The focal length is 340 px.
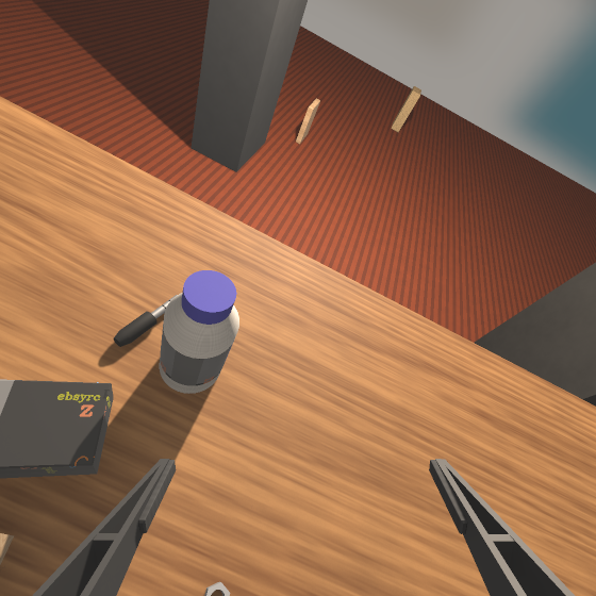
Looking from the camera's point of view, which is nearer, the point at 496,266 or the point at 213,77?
the point at 213,77

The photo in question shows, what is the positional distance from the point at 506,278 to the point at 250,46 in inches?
72.96

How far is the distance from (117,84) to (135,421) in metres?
2.201

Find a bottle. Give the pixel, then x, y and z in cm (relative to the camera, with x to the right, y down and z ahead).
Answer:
(198, 332), at (-5.8, 2.0, 19.9)

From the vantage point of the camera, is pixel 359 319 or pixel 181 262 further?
pixel 359 319

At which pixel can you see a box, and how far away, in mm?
(52, 427), 193 mm

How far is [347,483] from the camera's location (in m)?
0.259

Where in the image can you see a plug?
(139, 326)

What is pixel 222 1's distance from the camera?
1.266m

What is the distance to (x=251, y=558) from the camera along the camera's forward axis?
212 mm

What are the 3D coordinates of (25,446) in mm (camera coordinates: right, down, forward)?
(-147, 80, 184)

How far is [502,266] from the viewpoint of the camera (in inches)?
84.93

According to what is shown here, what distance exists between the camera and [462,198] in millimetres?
2545

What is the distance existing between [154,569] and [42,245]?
255 mm

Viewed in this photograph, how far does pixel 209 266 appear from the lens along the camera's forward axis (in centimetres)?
33.3

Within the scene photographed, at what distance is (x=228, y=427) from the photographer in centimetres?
25.2

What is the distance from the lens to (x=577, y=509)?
0.319 meters

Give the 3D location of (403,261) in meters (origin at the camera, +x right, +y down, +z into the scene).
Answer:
(0.563, -0.195, 1.815)

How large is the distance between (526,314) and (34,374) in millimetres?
1554

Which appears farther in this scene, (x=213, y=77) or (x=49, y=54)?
(x=49, y=54)
